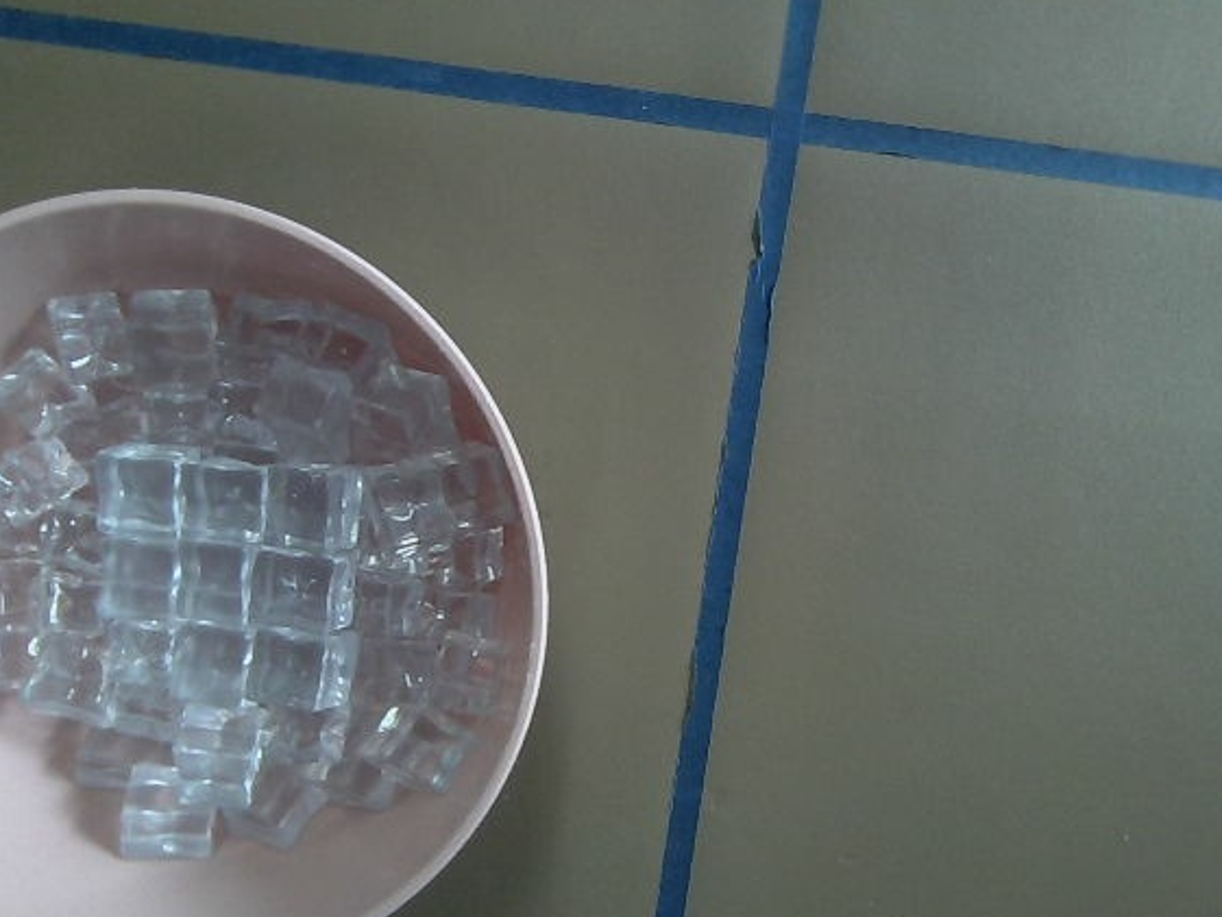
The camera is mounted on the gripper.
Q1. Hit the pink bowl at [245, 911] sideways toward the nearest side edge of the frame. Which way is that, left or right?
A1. Left

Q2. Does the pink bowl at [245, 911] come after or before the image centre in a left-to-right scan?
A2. Before

